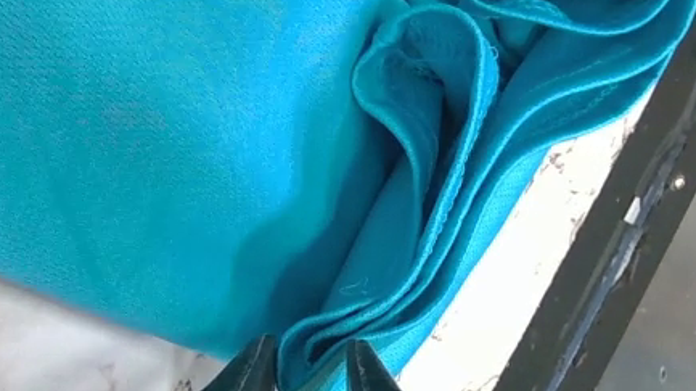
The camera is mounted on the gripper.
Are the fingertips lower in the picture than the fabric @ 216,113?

Yes.

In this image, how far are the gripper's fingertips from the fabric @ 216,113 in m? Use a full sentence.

The distance separating the fabric @ 216,113 from the fingertips is 0.059 m.

